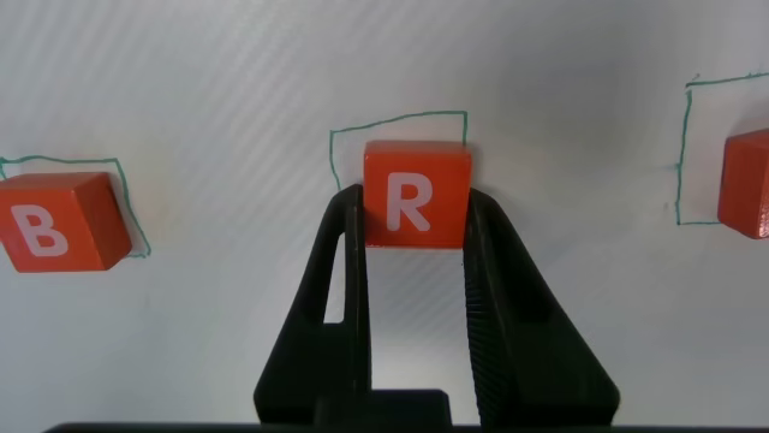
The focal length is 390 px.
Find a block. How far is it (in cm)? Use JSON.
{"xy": [63, 227], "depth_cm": 11.7}
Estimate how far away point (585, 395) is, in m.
0.064
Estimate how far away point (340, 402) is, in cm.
6.4
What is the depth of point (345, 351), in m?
0.074
